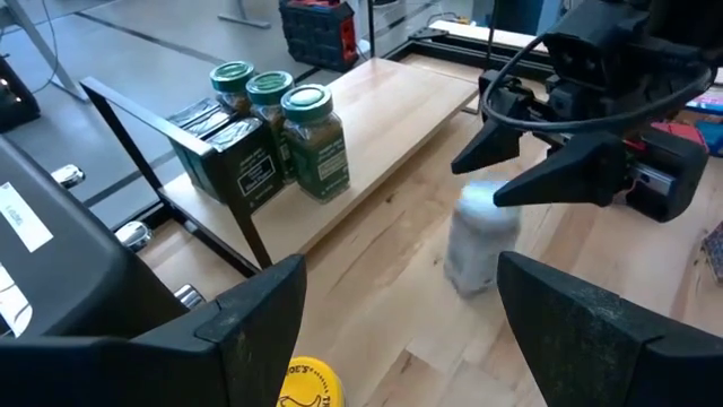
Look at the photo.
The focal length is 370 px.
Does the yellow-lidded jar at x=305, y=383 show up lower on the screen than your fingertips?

yes

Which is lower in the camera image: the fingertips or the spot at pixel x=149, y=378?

the spot at pixel x=149, y=378

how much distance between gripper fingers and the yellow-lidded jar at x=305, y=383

12.0 centimetres

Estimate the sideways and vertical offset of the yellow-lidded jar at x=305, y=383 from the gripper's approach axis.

4.2 centimetres left; 9.9 centimetres down

